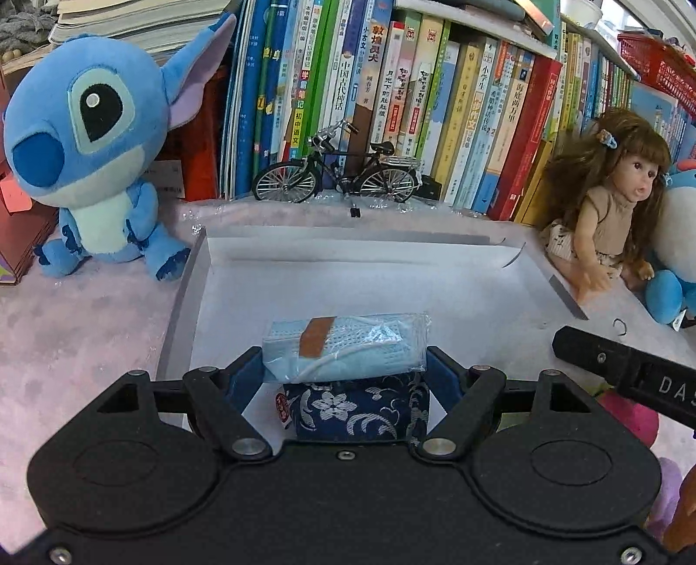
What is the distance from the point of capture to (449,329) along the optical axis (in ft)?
0.745

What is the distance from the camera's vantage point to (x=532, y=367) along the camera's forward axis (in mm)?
205

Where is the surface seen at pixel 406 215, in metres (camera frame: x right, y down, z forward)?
(0.067, -0.066, 0.355)

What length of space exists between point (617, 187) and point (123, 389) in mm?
455

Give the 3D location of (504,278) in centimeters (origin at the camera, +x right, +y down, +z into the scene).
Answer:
(15.1, 0.4, 28.4)

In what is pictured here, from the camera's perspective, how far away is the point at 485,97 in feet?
1.041

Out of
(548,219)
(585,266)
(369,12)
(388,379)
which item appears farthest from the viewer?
(548,219)

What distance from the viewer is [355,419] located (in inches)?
5.20

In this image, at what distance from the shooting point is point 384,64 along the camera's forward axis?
28.1 cm

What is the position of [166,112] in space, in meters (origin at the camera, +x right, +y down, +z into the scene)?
(-0.122, -0.110, 0.177)

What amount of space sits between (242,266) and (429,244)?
0.510ft

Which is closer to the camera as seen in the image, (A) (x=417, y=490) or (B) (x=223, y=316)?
(A) (x=417, y=490)

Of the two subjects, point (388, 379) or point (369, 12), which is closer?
point (388, 379)

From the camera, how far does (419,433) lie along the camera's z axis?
0.449 ft

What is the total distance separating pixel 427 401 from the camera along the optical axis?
0.498 feet

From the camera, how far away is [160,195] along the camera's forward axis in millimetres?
289

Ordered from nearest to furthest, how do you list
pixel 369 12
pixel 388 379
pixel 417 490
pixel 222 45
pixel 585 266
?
pixel 417 490
pixel 388 379
pixel 222 45
pixel 369 12
pixel 585 266

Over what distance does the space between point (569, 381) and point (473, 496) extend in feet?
0.188

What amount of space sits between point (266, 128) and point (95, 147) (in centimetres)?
18.1

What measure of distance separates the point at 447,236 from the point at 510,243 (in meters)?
0.075

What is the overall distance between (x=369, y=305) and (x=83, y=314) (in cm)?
21.5

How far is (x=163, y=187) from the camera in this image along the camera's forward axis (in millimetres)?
286

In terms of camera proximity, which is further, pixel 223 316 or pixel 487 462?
pixel 223 316
